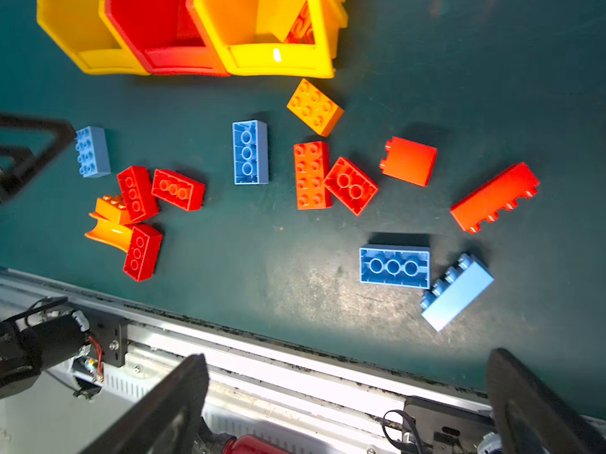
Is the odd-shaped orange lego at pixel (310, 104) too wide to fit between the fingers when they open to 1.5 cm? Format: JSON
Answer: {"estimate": true}
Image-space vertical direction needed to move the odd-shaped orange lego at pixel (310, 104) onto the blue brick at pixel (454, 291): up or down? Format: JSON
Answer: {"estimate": "down"}
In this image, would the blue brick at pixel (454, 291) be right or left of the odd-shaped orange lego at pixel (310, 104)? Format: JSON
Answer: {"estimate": "right"}
